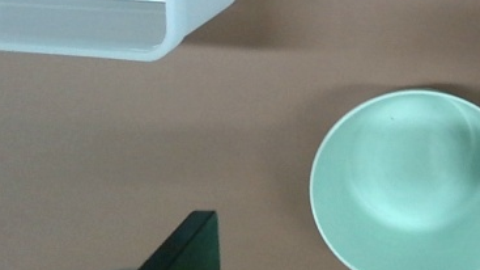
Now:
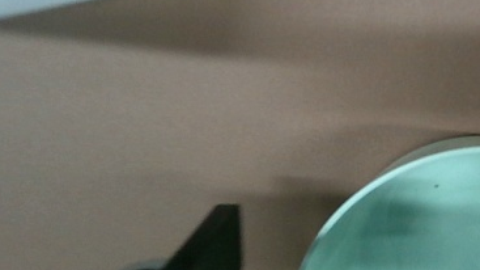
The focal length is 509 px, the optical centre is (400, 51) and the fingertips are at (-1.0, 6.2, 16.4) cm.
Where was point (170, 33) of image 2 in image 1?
[232, 36]
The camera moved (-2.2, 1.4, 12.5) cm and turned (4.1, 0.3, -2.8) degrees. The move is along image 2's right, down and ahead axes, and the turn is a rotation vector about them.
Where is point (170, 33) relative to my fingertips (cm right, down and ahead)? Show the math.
Same point in image 1: (232, 36)
Lens distortion: small
With the camera's turn undone = (232, 36) rotated by (-4.1, -0.3, 2.8) degrees = (229, 64)
Disparity in x = 229 - 170 = 59 px
Pixels from centre = 229 - 400 = -171 px
Depth = (focal length * move right - pixels from centre * move ahead) / disparity = (509 * (-2.2) - (-171) * 12.5) / 59 = (-1119.8 - (-2137.5)) / 59 = 1017.7 / 59 = 17.2 cm
Right of the camera = (x - centre x) * depth / focal length = (170 - 400) * 17.2 / 509 = -7.8 cm
Down from the camera = (y - centre y) * depth / focal length = (33 - 51) * 17.2 / 509 = -0.6 cm
From the fingertips = (right, down, depth) - fingertips = (-7.8, -0.6, 17.2) - (-1.0, 6.2, 16.4) = (-6.8, -6.8, 0.8) cm
If I closed now, would that point be between the fingertips? no
